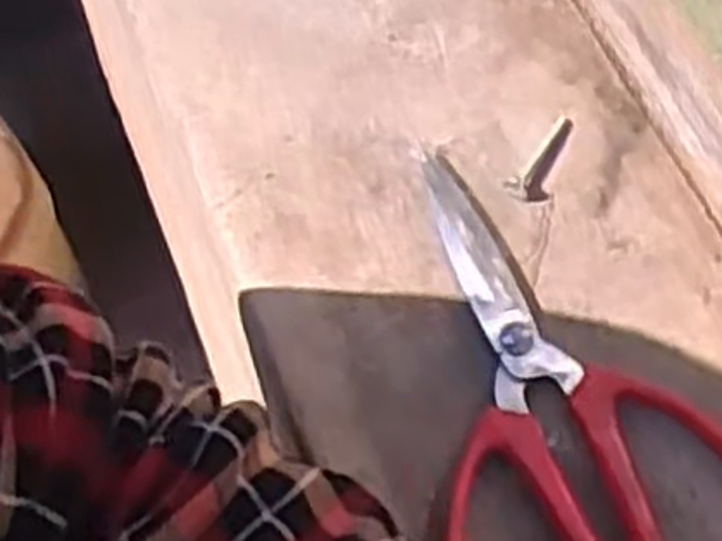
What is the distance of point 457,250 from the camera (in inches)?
12.80

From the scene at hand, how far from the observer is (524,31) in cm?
35.5

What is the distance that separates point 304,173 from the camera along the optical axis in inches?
13.32

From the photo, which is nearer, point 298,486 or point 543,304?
point 298,486

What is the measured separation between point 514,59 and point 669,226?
0.068 meters

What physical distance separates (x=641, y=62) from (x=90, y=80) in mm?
1552

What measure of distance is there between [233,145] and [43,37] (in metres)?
1.491

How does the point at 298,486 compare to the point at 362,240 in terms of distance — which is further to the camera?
the point at 362,240

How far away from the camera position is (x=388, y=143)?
1.116 ft

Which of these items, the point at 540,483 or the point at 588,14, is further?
the point at 588,14

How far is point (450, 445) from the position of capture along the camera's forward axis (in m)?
0.302

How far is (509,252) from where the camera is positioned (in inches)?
12.79

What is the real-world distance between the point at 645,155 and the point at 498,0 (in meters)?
0.067

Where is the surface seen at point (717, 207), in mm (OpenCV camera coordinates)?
(97, -17, 328)

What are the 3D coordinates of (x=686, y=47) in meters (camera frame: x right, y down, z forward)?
(0.085, -0.059, 0.312)

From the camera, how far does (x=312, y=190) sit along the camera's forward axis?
33.6 centimetres

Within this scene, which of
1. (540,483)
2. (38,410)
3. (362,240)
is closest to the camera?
(38,410)

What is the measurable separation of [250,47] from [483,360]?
0.121 metres

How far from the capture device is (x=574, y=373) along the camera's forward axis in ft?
0.996

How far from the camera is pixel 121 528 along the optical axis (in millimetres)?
250

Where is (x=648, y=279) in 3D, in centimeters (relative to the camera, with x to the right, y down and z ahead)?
(7.6, 0.2, 32.1)

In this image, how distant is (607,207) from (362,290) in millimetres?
72

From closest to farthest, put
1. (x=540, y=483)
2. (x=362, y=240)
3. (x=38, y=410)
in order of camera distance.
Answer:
(x=38, y=410)
(x=540, y=483)
(x=362, y=240)
